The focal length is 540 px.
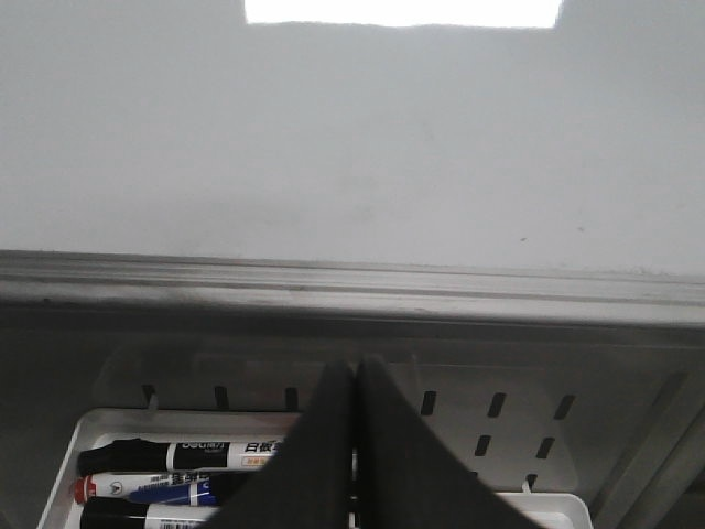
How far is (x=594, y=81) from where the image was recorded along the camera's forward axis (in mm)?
213

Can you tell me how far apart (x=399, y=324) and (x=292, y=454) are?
5.18 inches

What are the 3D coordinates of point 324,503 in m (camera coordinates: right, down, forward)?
(-0.004, 0.030, 0.066)

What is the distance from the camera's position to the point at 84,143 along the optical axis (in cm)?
20.4

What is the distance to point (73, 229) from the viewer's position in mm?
201

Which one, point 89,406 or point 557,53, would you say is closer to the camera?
point 557,53

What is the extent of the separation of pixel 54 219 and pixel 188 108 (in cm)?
6.4

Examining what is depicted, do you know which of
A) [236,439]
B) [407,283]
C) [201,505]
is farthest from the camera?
[236,439]

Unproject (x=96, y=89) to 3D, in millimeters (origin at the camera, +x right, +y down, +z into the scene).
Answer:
(-98, -61, 205)

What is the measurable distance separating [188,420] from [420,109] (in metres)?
0.23

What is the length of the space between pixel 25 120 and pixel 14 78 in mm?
17

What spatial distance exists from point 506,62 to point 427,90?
0.03m

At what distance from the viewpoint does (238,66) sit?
20.8 centimetres

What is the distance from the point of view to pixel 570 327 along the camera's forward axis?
0.21m

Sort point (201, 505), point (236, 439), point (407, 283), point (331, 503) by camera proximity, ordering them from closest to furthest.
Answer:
point (331, 503) < point (407, 283) < point (201, 505) < point (236, 439)

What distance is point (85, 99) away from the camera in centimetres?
20.5

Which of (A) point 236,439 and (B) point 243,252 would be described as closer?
(B) point 243,252

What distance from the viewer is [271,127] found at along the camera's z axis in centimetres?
20.7

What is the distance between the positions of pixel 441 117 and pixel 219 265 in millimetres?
102

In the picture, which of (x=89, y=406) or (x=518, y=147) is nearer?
(x=518, y=147)

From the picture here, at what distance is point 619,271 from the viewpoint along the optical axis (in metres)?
0.21

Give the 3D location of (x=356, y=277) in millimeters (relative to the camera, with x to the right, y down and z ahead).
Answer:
(0, 9, 203)

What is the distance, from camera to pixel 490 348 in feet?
0.73
